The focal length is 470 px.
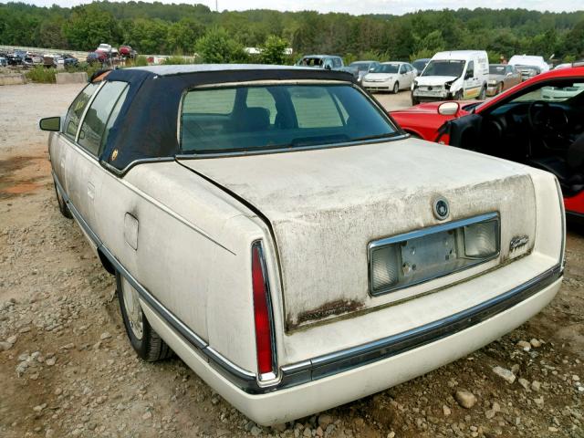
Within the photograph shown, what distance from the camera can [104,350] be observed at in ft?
9.00

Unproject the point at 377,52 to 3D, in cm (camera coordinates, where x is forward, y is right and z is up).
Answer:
(5841, 1052, 2053)

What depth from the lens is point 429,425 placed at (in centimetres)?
215

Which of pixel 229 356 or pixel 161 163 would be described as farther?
pixel 161 163

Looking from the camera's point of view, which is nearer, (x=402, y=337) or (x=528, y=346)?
(x=402, y=337)

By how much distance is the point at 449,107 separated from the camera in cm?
471

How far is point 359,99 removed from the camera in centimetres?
319

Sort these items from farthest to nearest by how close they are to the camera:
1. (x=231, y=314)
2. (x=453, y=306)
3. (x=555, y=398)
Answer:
1. (x=555, y=398)
2. (x=453, y=306)
3. (x=231, y=314)

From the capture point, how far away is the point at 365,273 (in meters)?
1.79

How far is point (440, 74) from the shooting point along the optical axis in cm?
1709

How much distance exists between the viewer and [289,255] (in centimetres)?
164

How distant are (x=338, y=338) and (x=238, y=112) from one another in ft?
5.29

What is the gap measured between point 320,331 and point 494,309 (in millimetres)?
831

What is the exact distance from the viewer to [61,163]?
12.5 ft

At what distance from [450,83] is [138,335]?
1621cm

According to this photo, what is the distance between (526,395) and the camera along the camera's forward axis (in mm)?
2344

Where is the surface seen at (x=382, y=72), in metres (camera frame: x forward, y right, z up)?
(22.22, 4.26, 6.87)

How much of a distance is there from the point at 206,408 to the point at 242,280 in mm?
1037

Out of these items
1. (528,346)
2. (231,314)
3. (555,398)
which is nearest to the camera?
(231,314)

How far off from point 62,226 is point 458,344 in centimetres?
414

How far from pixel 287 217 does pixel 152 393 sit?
1.33 metres

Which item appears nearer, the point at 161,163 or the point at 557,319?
the point at 161,163

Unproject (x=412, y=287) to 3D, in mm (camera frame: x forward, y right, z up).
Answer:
(1935, 494, -281)
